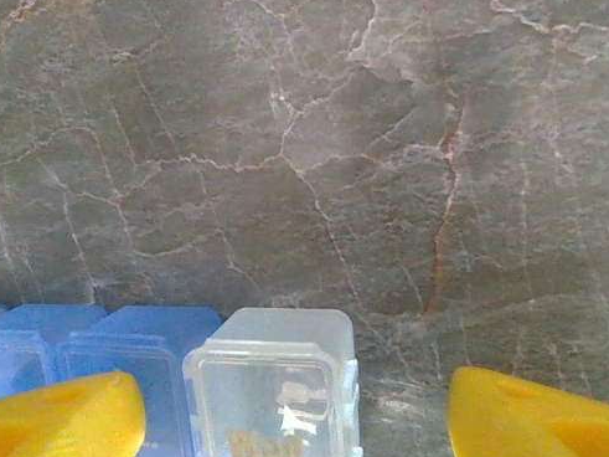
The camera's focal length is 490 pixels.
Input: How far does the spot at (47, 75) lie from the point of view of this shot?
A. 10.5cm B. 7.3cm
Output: A.
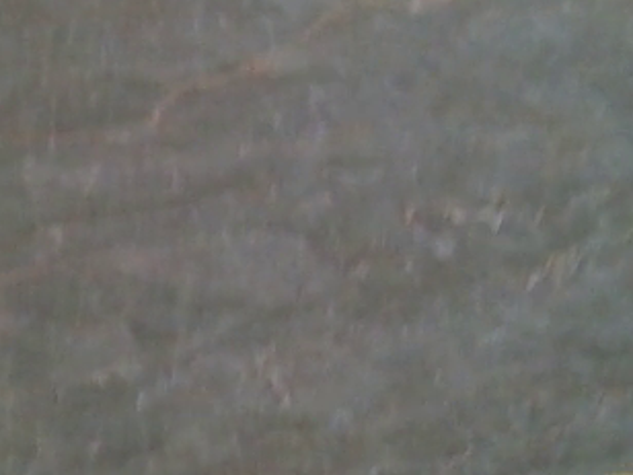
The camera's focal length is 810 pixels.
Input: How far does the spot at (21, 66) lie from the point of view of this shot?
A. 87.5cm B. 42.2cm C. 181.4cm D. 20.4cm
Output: B.
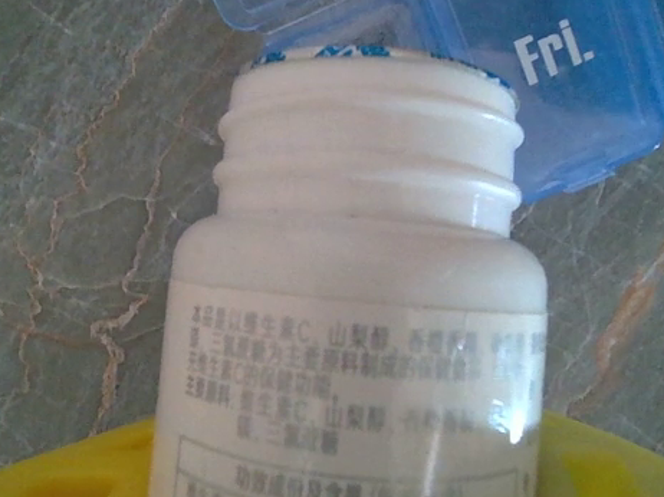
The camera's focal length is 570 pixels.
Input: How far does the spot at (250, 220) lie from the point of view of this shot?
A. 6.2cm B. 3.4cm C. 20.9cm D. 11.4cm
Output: A.
